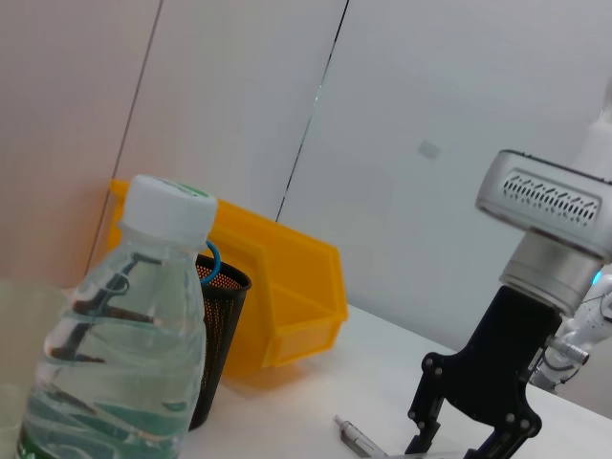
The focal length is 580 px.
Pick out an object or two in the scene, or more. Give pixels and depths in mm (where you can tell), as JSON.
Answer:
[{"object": "black mesh pen holder", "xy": [218, 326]}, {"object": "yellow bin", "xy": [288, 297], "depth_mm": 592}, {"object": "bottle", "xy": [125, 335], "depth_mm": 201}, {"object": "grey pen", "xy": [356, 439], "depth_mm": 448}]

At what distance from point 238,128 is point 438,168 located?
308 mm

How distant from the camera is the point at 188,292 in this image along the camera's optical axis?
0.216 metres

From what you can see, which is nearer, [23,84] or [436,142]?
[23,84]

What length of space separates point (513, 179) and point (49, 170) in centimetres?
39.1

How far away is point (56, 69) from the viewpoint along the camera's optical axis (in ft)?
1.635

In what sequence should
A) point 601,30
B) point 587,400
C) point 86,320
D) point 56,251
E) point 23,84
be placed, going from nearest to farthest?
point 86,320 → point 23,84 → point 56,251 → point 601,30 → point 587,400

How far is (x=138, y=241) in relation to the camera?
202 millimetres

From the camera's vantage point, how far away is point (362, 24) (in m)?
0.912

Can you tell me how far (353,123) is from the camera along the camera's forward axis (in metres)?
0.920

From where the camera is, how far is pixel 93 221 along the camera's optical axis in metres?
0.597

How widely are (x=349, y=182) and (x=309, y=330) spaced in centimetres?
45.1

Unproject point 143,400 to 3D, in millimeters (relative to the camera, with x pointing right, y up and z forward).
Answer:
(-54, -58, 202)

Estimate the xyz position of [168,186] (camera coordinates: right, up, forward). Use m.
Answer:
(-0.045, 0.016, 0.203)

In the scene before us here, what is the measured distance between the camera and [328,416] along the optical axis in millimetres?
491

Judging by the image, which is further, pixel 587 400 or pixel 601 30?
pixel 587 400

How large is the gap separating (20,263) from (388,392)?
1.217 feet

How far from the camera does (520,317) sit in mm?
388
